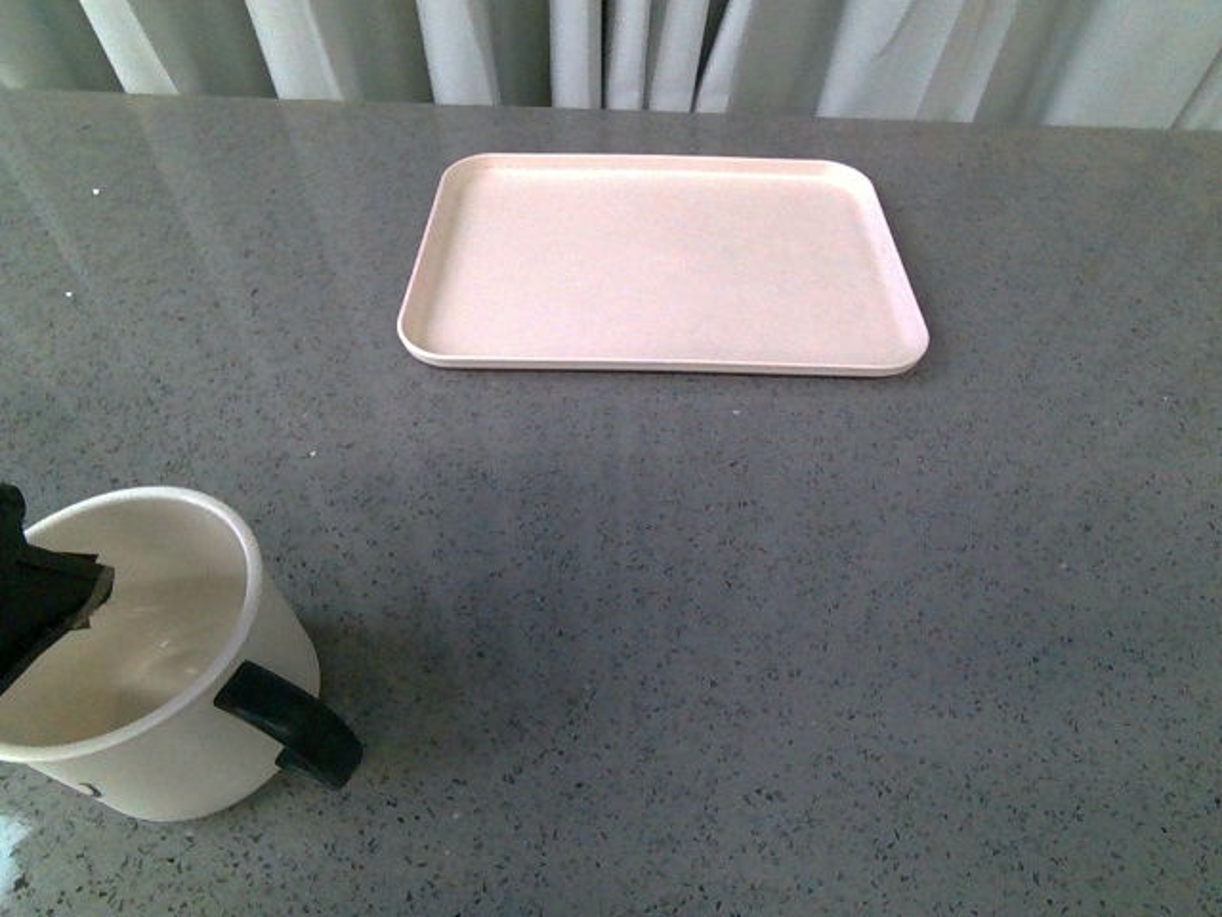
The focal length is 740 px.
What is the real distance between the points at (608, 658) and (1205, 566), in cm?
29.1
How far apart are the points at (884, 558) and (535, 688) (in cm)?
17.5
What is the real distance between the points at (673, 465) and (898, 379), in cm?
15.0
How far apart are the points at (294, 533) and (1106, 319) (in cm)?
49.5
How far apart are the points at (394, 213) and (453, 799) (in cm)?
40.5
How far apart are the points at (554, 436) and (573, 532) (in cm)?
6.3
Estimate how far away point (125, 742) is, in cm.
20.6
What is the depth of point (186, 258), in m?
0.497
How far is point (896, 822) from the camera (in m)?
0.281
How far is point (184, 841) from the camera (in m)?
0.273
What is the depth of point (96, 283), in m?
0.483
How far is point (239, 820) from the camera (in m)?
0.278
